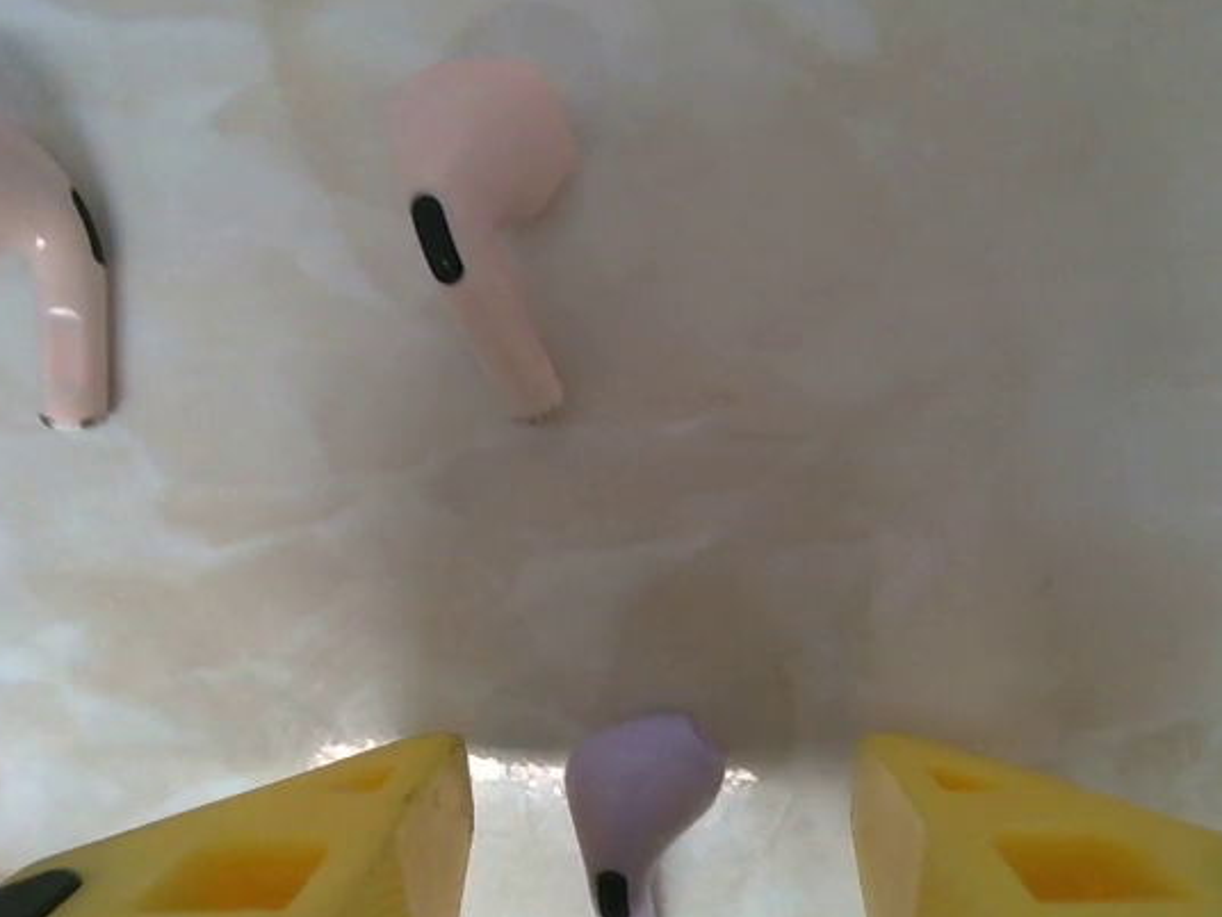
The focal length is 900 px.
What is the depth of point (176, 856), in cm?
6.7
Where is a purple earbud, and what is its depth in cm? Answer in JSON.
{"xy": [639, 790], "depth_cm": 8.8}
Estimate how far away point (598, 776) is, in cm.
8.9
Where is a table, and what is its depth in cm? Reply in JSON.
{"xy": [954, 452], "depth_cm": 8.9}
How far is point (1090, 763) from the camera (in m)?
0.095
